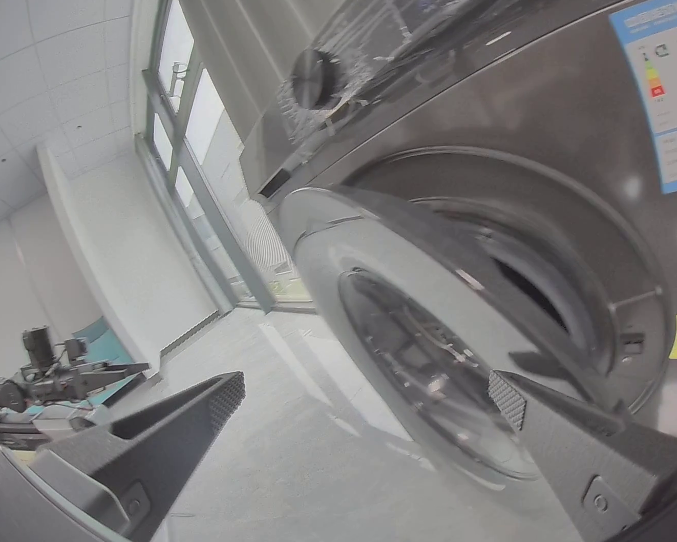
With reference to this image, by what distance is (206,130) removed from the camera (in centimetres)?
188.7

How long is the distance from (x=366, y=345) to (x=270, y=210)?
274mm

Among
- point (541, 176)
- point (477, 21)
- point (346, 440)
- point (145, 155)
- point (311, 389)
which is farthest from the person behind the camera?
point (145, 155)

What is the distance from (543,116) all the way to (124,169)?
176.20 inches

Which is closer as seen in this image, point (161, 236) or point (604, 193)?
point (604, 193)

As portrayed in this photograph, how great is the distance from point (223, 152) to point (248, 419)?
1.821 m

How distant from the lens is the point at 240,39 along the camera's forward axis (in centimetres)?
76.1

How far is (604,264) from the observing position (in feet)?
0.455

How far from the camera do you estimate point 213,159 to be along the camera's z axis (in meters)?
2.072

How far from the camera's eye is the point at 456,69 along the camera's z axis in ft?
0.442

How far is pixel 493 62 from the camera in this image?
4.60 inches

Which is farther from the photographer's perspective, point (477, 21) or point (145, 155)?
point (145, 155)

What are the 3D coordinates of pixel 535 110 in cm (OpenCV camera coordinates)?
(12.0, -9.6, 11.8)

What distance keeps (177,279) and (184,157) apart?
1896 millimetres

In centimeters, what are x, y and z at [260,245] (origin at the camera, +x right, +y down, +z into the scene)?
(-68.4, -21.3, 229.4)

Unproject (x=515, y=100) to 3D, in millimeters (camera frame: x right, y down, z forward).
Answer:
(109, -105, 123)

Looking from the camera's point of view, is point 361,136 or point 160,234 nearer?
point 361,136

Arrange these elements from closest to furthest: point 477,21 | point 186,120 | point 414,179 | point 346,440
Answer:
point 477,21 → point 414,179 → point 346,440 → point 186,120

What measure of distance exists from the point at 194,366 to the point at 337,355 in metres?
1.774

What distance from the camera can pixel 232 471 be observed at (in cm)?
90.4

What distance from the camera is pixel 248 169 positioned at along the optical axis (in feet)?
1.383

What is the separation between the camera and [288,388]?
1.294 meters

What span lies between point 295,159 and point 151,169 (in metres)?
3.972
